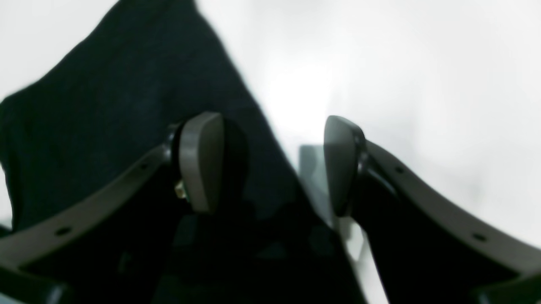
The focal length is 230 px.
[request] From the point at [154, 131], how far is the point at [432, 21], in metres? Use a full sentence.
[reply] The vector from the point at [154, 131] to the point at [432, 21] has a length of 0.158 m.
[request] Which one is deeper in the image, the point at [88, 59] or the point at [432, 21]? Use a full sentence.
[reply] Depth comparison of the point at [432, 21] and the point at [88, 59]: the farther is the point at [88, 59].
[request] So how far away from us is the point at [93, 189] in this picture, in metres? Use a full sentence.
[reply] From the viewpoint of this photo, the point at [93, 189] is 0.148 m away.
